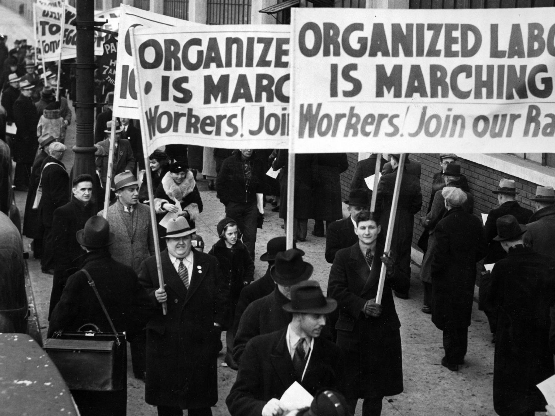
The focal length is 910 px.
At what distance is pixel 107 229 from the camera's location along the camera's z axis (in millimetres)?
6835

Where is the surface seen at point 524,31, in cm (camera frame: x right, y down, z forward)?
(163, -116, 599)

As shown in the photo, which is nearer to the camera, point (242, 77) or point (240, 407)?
point (240, 407)

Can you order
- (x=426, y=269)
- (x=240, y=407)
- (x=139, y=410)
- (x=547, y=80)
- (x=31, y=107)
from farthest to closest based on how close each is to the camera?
1. (x=31, y=107)
2. (x=426, y=269)
3. (x=139, y=410)
4. (x=547, y=80)
5. (x=240, y=407)

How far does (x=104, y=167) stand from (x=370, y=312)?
25.7 feet

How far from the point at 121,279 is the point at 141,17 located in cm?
292

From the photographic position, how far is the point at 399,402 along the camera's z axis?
8001 mm

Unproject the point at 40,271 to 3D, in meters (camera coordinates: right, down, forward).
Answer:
(-3.13, 0.84, 12.14)

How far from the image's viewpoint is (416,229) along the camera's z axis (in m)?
13.6

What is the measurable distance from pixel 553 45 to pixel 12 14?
133 ft

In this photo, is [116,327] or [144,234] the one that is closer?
[116,327]

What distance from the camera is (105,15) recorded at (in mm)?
22058

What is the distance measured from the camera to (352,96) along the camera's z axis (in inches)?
240

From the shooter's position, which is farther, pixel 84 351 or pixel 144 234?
pixel 144 234

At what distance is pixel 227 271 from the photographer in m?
8.29

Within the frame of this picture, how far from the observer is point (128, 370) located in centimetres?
858

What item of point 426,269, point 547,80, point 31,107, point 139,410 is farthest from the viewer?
point 31,107

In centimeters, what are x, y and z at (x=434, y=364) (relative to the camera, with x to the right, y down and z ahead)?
(154, 154, 893)

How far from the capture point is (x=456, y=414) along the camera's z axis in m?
7.73

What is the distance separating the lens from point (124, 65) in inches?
304

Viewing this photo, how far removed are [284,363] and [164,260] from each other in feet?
7.34

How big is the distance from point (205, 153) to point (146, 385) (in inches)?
440

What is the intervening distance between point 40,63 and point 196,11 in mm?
9518
